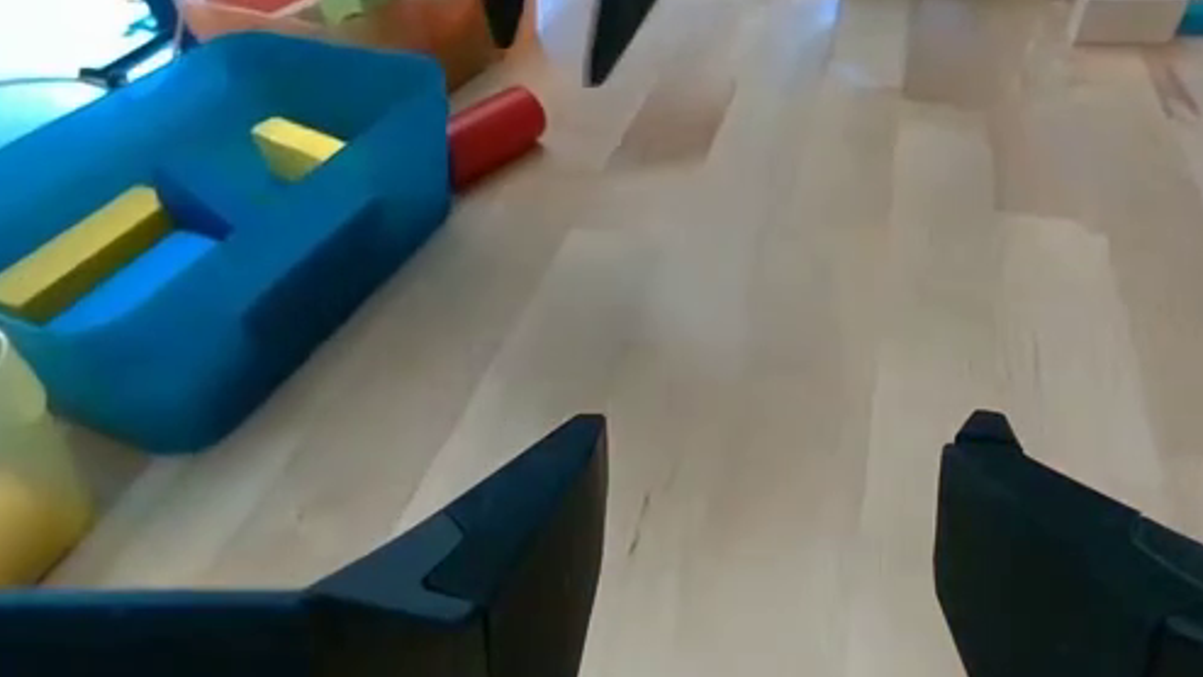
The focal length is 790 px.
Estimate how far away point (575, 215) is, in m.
0.366
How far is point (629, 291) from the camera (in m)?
0.327
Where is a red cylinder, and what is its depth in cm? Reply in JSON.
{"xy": [495, 130], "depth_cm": 38.9}
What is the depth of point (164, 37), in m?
2.589
